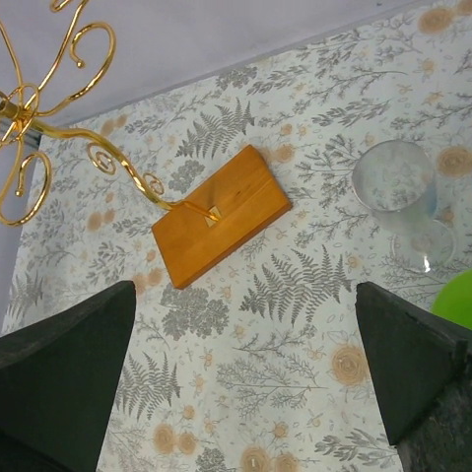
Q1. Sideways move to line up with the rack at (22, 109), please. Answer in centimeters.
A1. 18.6 centimeters to the left

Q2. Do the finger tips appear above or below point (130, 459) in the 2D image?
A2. above

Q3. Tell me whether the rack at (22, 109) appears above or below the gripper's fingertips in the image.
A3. above

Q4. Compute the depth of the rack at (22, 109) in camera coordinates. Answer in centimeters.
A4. about 31.6 centimeters

